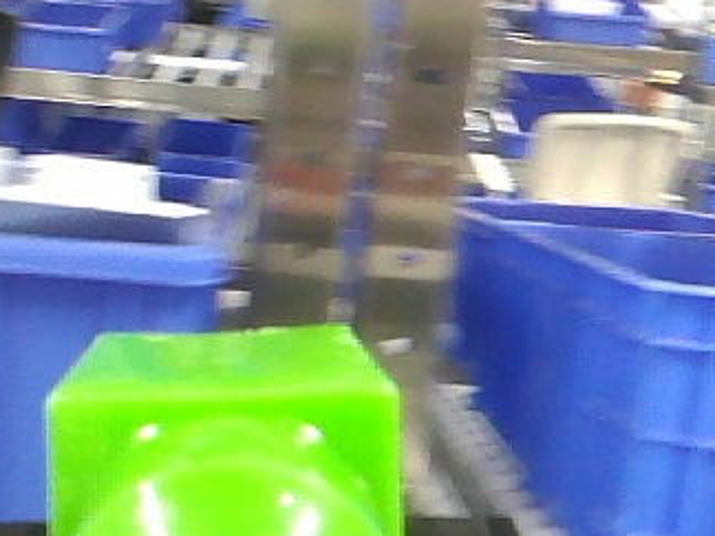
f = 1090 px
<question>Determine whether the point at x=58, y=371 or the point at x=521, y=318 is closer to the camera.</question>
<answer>The point at x=58, y=371.</answer>
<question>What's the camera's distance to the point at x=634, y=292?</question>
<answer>579 mm.</answer>
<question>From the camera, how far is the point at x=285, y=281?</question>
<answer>640 mm.</answer>
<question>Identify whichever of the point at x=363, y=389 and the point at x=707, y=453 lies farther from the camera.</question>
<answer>The point at x=707, y=453.</answer>
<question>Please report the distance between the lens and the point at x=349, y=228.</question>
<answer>606 mm.</answer>
